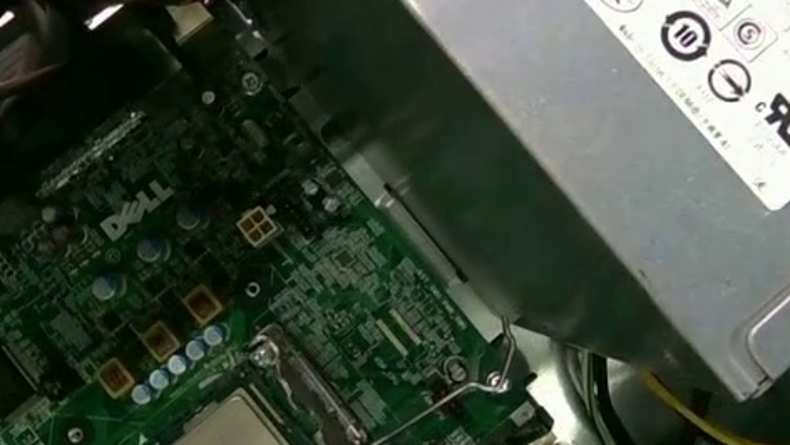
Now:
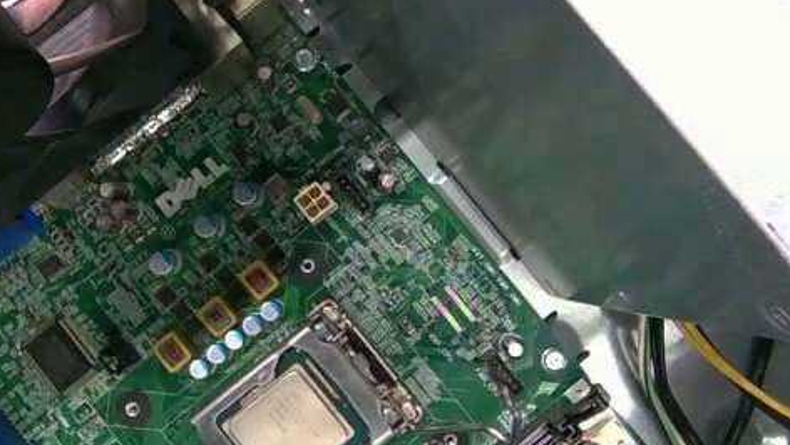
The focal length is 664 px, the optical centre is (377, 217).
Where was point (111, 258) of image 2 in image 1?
[55, 282]
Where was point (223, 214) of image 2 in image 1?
[168, 238]
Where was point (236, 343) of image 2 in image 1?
[180, 368]
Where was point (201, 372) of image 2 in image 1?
[144, 397]
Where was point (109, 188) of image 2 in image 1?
[52, 212]
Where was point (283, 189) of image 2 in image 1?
[228, 213]
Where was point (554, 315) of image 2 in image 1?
[501, 338]
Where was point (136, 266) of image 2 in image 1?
[80, 291]
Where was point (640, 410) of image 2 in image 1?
[586, 433]
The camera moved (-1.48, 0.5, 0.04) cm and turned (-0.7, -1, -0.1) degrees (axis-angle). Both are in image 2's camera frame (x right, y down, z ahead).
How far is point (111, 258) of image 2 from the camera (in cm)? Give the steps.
Match in image 1: (55, 282)
Lens distortion: small
Corrected for the turn = (55, 282) rotated by (0.7, 1, 0.1) degrees = (69, 273)
Disparity in x = 69 - 111 = -42 px
Pixels from centre = 69 - 377 = -308 px
Depth = (focal length * move right - pixels from centre * move ahead) / disparity = (664 * (-1.48) - (-308) * 0.04) / (-42) = (-982.72 - (-12.32)) / (-42) = -970.4 / (-42) = 23.1 cm
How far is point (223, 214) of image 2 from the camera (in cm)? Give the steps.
Match in image 1: (168, 238)
Lens distortion: small
Corrected for the turn = (168, 238) rotated by (0.7, 1, 0.1) degrees = (181, 229)
Disparity in x = 181 - 223 = -42 px
Pixels from centre = 181 - 377 = -196 px
Depth = (focal length * move right - pixels from centre * move ahead) / disparity = (664 * (-1.48) - (-196) * 0.04) / (-42) = (-982.72 - (-7.84)) / (-42) = -974.88 / (-42) = 23.2 cm
